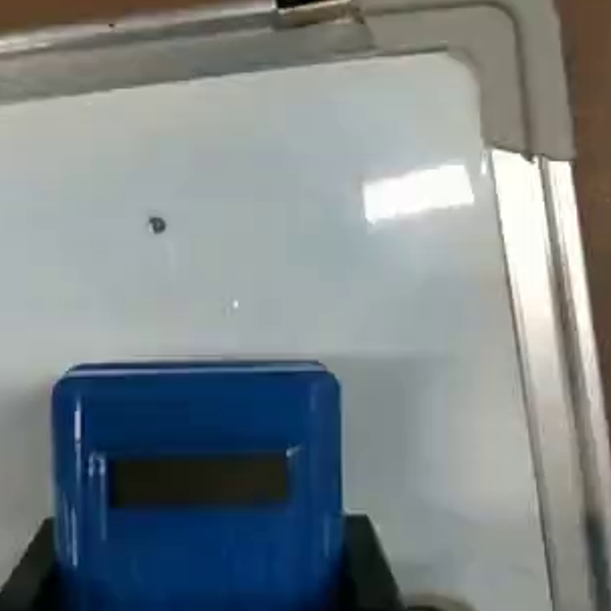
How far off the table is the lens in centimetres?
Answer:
18.9 centimetres.
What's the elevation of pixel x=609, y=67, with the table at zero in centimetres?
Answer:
0.0 centimetres.
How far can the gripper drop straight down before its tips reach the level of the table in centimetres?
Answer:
3.0 centimetres.
